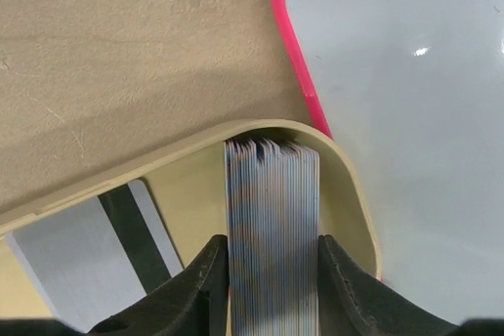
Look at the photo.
Q: How far would my fingertips travel in a straight line to get to the striped grey card at <272, 169> in cm? Roughly is fine.
A: 3 centimetres.
